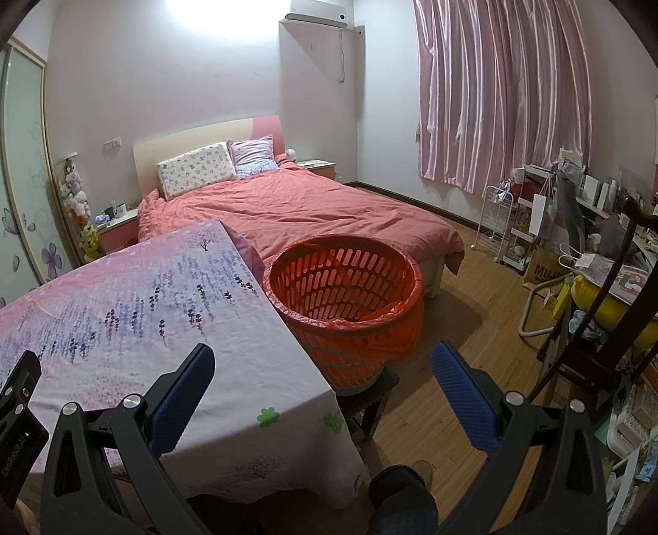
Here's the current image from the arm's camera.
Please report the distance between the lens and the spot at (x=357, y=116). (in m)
2.81

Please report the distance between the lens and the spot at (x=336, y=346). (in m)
0.34

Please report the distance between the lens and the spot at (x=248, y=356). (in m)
0.27

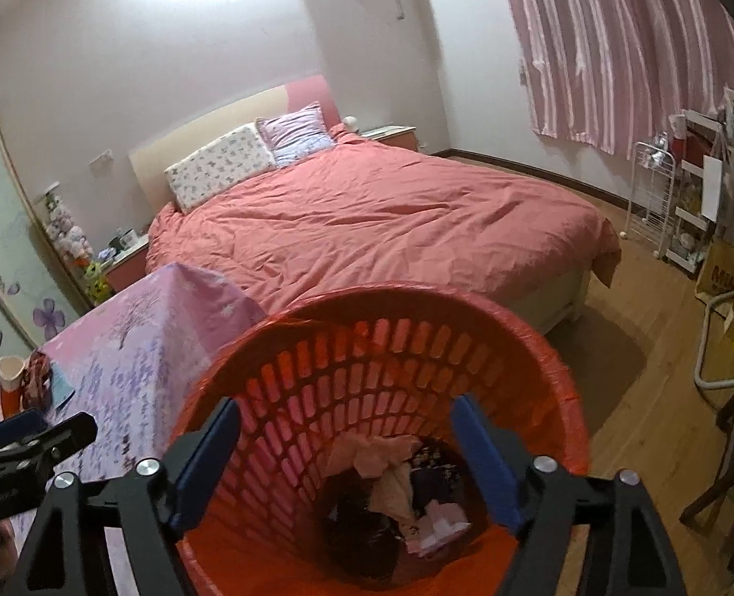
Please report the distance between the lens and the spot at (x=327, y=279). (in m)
0.75

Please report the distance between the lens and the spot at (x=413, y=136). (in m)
2.16

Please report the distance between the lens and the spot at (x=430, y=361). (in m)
0.29

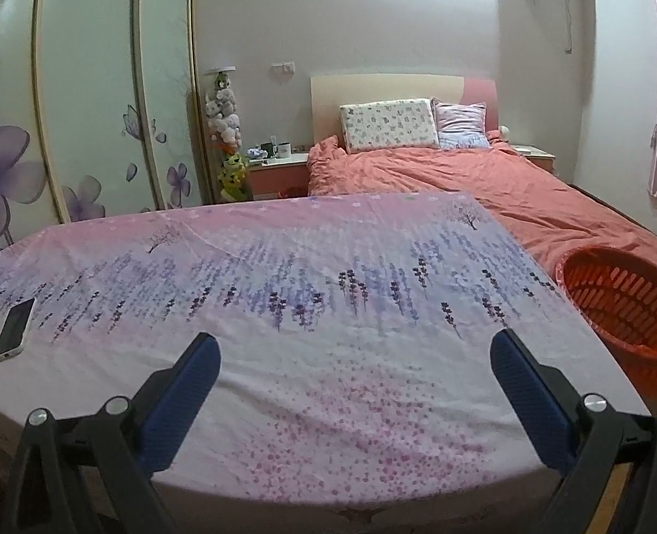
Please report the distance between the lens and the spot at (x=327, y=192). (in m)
1.50

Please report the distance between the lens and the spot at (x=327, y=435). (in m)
0.23

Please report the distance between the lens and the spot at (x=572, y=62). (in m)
1.89

